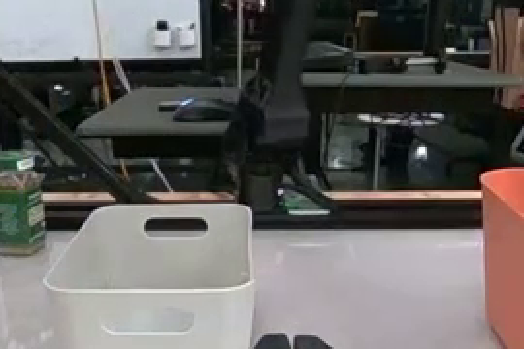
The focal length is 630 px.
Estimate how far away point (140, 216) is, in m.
0.56
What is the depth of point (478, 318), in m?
0.55
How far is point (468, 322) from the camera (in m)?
0.54
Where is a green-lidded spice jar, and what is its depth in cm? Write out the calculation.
Position in the image: (16, 194)
Edges: (13, 151), (20, 255)
Apparent span = sqrt((20 - 13)^2 + (255 - 151)^2) = 104 px
True span ≈ 11.4 cm
Depth = focal length * true span / apparent span = 630 * 11.4 / 104 = 69.1 cm
